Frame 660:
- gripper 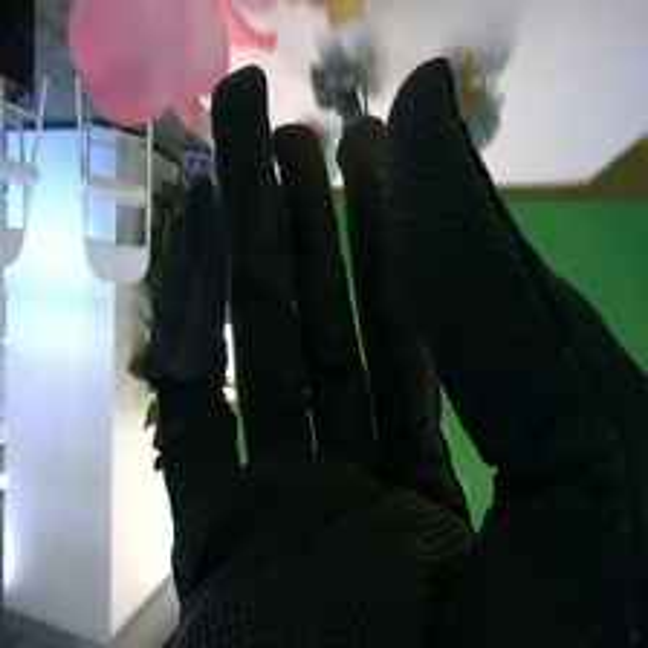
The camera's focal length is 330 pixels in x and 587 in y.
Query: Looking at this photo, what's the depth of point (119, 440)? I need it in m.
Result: 2.52
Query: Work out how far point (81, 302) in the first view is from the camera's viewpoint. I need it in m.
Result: 2.46
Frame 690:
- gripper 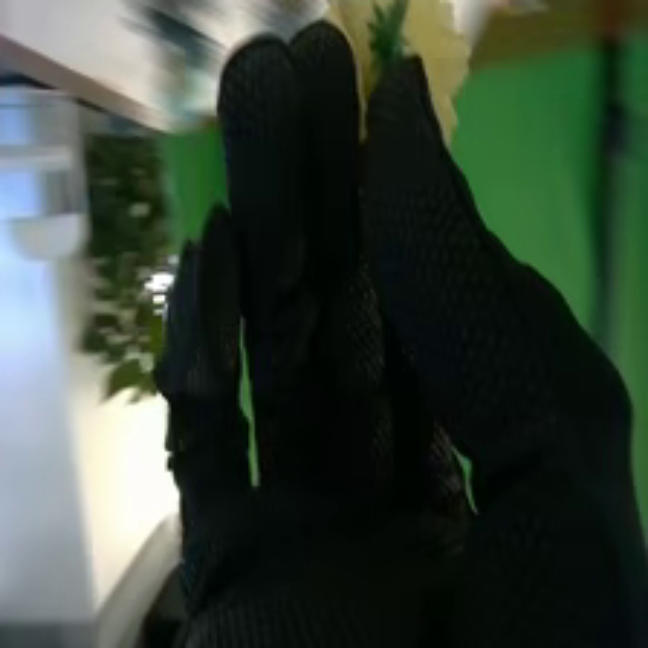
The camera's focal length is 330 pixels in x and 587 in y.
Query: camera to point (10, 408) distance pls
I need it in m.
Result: 2.33
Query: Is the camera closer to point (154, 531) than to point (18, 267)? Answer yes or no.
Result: No.
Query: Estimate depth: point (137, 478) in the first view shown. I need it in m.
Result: 2.68
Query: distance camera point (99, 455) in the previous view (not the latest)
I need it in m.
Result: 2.46
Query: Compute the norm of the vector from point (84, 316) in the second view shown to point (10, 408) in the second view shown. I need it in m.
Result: 0.58
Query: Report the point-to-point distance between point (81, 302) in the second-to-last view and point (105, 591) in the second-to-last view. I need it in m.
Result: 1.25
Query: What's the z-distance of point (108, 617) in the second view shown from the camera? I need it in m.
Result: 2.56
